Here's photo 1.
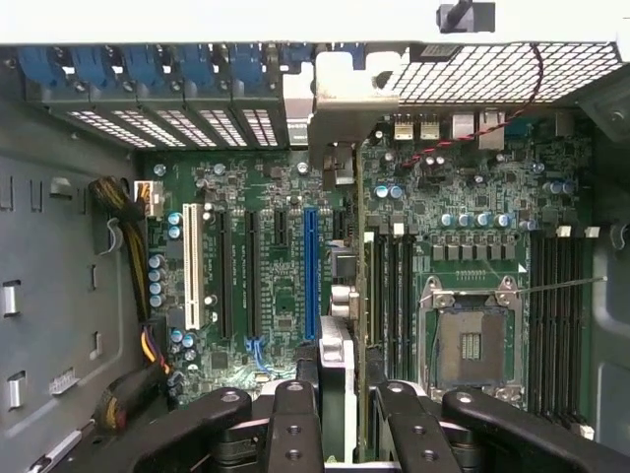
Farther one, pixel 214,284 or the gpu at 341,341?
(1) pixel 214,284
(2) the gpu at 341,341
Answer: (1) pixel 214,284
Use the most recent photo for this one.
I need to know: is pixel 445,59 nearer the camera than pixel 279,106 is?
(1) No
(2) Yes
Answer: (2) Yes
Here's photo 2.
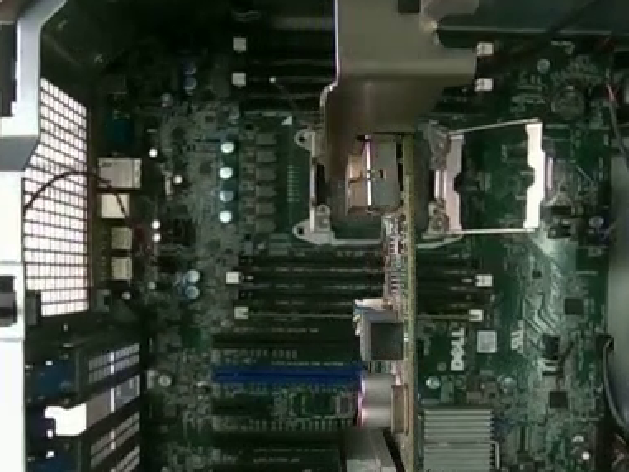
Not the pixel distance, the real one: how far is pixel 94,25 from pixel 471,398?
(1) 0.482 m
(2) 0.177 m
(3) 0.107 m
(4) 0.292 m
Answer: (4) 0.292 m
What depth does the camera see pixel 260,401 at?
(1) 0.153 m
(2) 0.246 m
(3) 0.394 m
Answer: (3) 0.394 m
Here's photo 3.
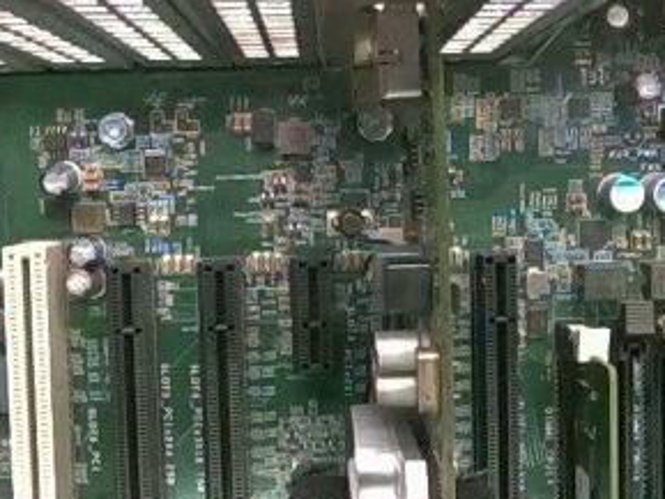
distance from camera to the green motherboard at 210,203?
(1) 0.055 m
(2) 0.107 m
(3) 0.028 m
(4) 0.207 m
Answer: (4) 0.207 m
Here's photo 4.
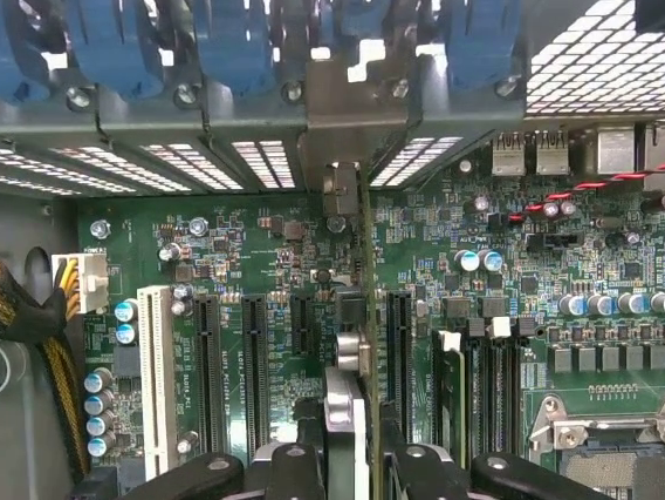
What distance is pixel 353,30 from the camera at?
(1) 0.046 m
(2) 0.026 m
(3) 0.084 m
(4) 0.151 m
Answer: (3) 0.084 m
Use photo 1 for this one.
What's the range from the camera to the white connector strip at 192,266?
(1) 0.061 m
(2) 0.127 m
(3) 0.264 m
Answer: (3) 0.264 m
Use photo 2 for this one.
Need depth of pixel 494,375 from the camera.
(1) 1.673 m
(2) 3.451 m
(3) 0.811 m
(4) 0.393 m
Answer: (4) 0.393 m
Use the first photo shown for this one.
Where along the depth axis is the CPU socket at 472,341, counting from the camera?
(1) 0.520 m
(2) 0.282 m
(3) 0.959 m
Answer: (2) 0.282 m
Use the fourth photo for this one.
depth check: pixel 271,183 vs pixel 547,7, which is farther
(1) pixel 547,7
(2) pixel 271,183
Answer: (2) pixel 271,183
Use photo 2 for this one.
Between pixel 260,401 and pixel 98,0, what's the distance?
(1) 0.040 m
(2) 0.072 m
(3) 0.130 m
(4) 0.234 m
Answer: (4) 0.234 m
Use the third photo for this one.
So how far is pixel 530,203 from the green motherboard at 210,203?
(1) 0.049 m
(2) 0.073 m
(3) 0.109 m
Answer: (2) 0.073 m
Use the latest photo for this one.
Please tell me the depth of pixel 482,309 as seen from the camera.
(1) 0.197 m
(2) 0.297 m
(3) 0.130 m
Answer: (1) 0.197 m
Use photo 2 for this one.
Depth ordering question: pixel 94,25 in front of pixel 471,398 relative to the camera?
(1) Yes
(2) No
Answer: (1) Yes
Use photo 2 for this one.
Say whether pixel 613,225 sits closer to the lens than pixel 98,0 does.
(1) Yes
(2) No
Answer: (2) No
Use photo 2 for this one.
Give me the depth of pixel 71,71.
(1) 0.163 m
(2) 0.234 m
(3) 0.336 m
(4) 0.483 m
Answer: (3) 0.336 m
